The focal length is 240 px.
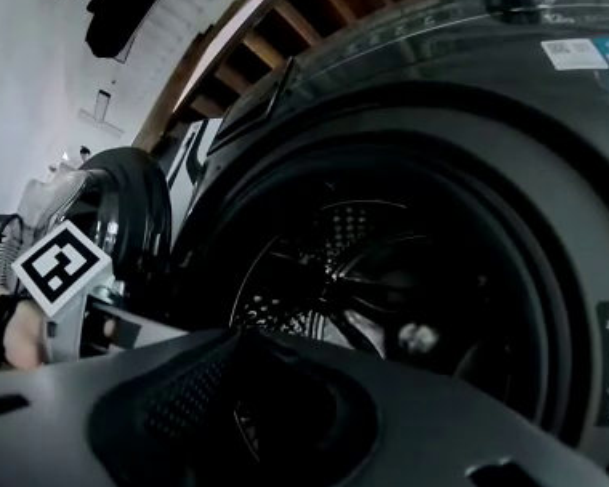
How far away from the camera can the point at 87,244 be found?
146 millimetres

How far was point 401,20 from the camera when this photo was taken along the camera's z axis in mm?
181

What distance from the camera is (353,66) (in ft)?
0.67

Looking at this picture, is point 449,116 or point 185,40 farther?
point 185,40

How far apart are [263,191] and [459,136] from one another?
0.620ft

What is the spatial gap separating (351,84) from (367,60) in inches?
1.21

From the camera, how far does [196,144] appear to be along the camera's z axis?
732mm

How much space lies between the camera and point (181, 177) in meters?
0.70

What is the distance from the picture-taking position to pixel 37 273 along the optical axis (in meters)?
0.11

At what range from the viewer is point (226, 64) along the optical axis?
49.61 inches

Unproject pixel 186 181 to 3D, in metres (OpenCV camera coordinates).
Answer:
(-0.364, -0.191, 0.681)

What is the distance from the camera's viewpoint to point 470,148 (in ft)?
0.43

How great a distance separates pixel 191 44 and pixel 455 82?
8.158ft

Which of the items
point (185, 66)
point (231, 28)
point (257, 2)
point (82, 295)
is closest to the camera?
point (82, 295)

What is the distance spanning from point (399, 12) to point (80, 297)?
391mm

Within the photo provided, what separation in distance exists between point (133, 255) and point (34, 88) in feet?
11.61

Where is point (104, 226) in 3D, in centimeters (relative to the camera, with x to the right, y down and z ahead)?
(-33.2, -2.1, 32.1)

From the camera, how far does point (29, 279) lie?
4.28 inches

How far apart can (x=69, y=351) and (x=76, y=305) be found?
0.04 m

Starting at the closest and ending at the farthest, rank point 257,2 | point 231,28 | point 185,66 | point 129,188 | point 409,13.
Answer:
point 409,13 → point 129,188 → point 257,2 → point 231,28 → point 185,66

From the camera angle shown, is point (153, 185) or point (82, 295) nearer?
point (82, 295)

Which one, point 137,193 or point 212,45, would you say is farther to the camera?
point 212,45

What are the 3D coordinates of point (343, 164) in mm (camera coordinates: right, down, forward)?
(34, -65, 198)
